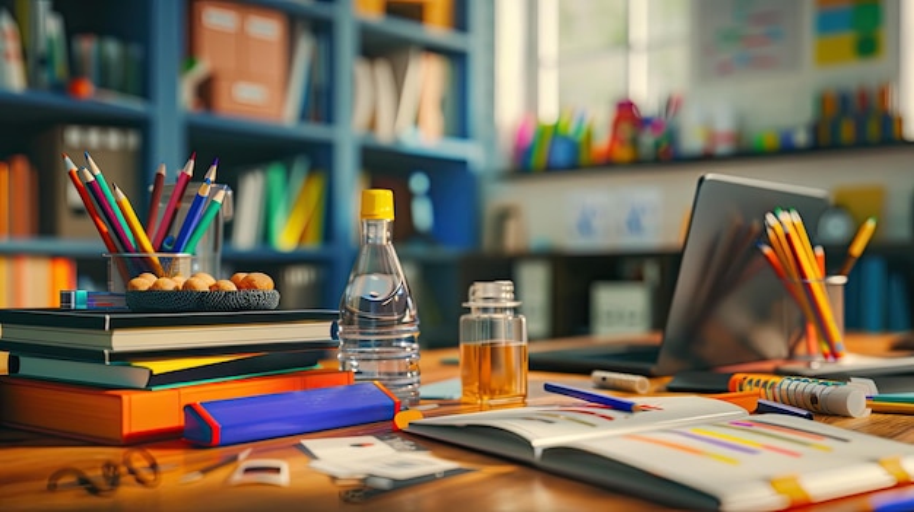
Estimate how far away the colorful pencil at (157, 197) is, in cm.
100.2
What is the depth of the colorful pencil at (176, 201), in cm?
99.9
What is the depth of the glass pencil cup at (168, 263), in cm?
97.7
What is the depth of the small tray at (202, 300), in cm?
90.3
